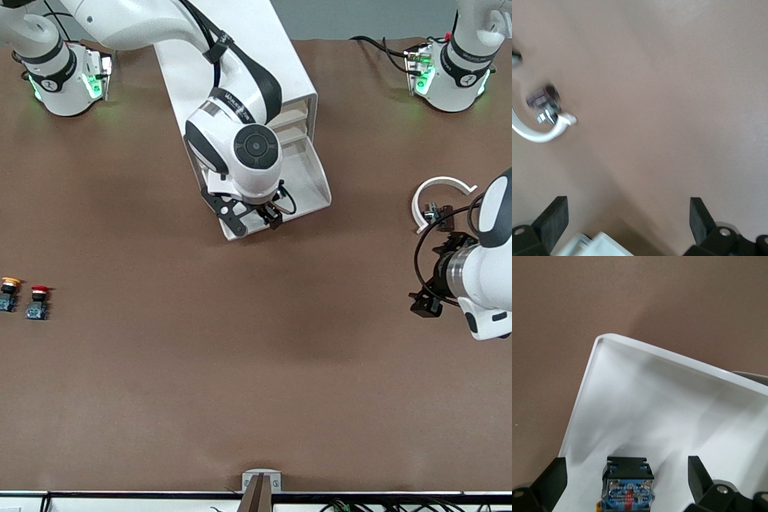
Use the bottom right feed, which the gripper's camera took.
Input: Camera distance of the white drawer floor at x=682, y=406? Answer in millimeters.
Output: Roughly 165 millimeters.
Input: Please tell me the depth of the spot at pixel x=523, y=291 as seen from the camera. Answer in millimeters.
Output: Maybe 200 millimeters.
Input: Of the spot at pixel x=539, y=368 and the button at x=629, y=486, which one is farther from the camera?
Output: The spot at pixel x=539, y=368 is farther.
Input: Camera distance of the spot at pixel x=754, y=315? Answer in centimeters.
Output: About 24.5 centimeters from the camera.
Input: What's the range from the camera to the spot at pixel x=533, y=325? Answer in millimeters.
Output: Around 207 millimeters.
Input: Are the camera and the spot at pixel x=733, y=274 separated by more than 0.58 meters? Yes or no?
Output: no
